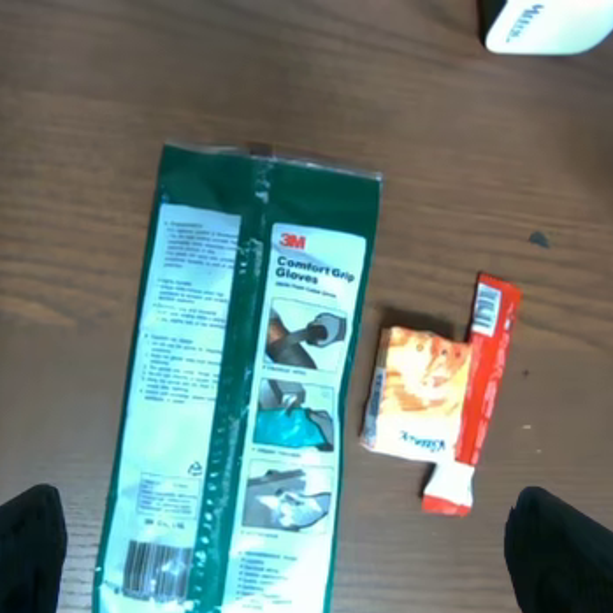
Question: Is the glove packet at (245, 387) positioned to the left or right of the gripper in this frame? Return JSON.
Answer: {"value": "left"}

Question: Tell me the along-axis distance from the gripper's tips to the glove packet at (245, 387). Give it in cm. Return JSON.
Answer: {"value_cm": 21.1}

